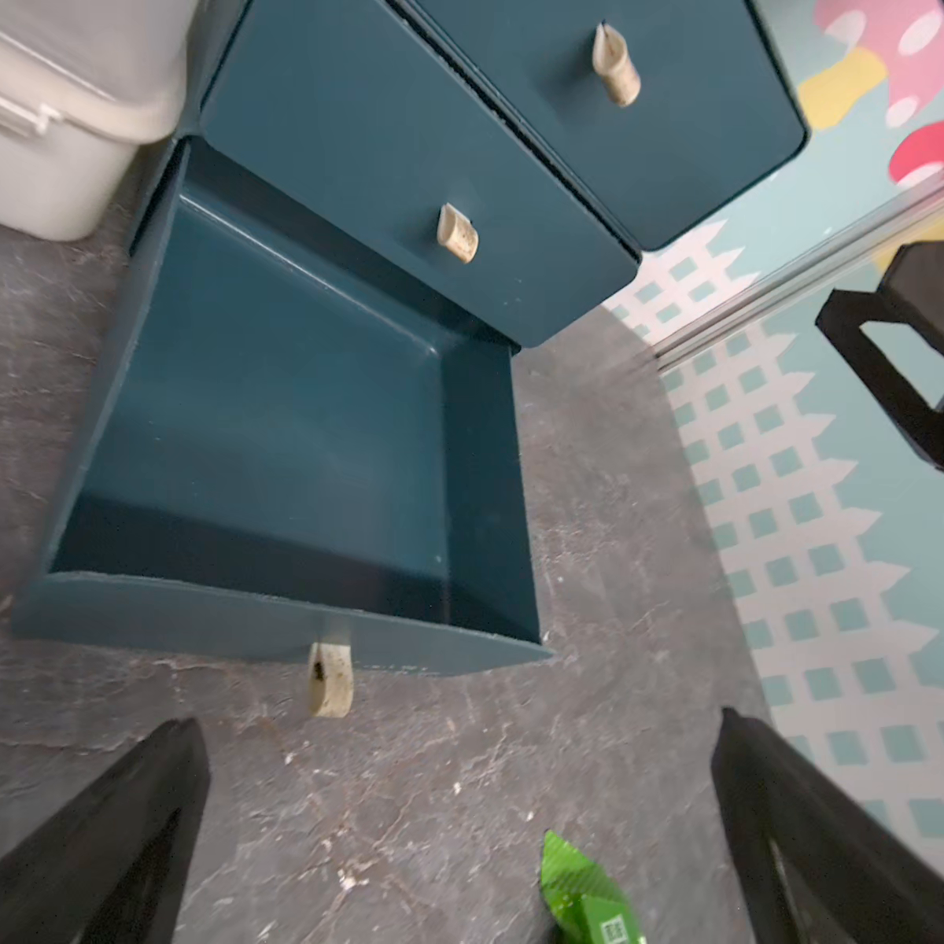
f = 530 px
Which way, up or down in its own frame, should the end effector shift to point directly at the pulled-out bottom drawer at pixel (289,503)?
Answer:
down
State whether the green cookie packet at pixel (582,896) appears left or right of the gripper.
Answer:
right
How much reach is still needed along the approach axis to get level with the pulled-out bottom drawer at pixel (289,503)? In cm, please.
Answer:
14.1
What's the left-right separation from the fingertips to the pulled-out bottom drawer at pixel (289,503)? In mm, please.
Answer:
left 72
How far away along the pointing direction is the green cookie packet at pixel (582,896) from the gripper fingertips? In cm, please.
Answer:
7.5
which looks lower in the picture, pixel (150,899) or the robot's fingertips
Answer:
pixel (150,899)
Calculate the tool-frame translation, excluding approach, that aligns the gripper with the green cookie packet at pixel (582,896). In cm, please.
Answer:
right 6.4; down 20.4
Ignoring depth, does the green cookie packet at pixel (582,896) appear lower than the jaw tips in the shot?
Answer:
yes
